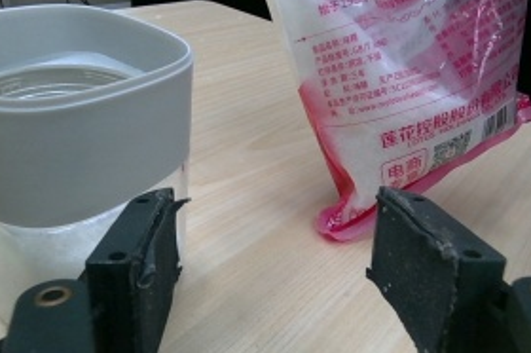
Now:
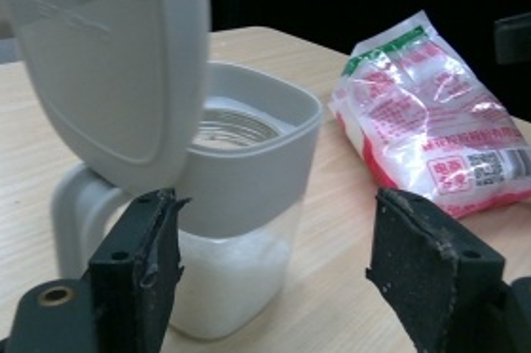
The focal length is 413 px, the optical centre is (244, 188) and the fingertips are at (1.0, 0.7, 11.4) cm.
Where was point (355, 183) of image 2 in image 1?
[281, 161]
